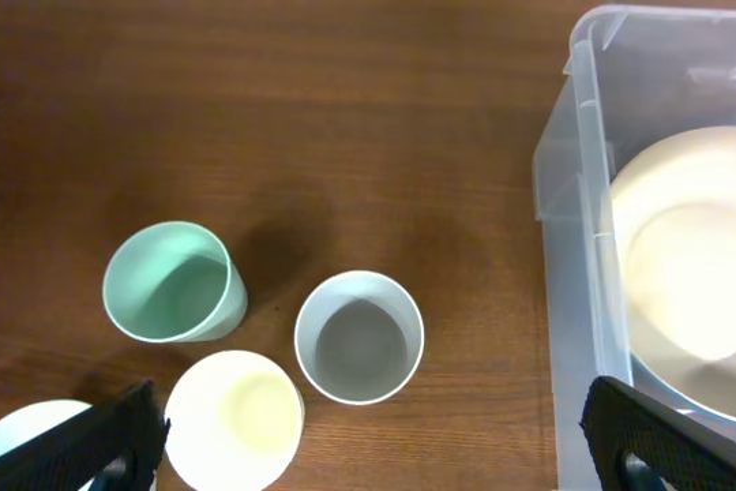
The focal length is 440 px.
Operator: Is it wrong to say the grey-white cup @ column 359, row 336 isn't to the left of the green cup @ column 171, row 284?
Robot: no
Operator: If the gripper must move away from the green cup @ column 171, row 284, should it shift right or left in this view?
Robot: right
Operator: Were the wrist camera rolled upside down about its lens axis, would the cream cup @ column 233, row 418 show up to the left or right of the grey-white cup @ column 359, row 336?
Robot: right
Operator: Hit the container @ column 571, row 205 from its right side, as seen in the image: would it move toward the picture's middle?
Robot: yes
